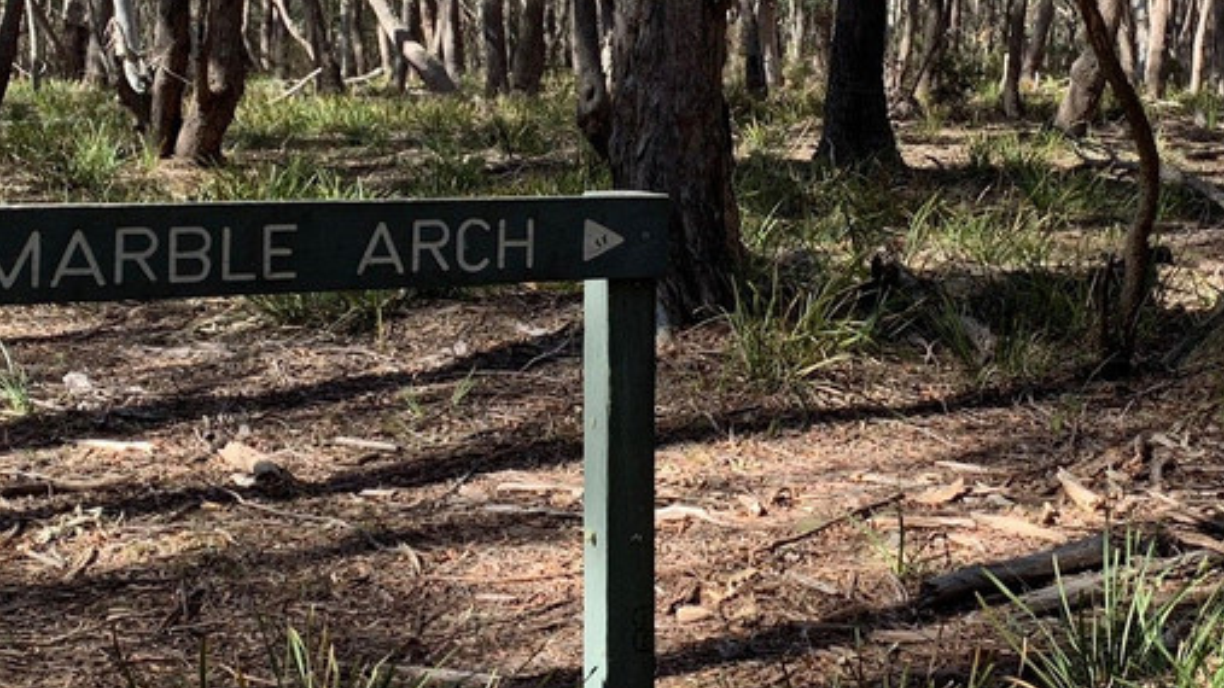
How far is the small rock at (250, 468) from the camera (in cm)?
437.5
